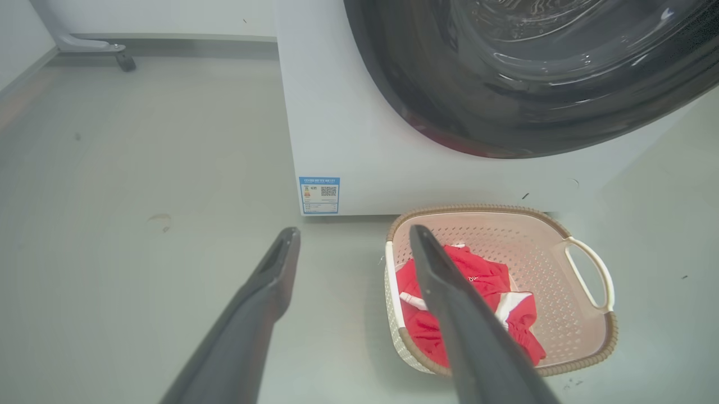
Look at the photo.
How far into the scene is the basket, counting from the camera? Not visible? Then just say skip.
16.7 inches

How much distance lies between the surface at (145, 85) and the surface at (109, 275), point to point?
25.3 inches

How far is the surface at (291, 317) from me, looking through this camera?
18.1 inches

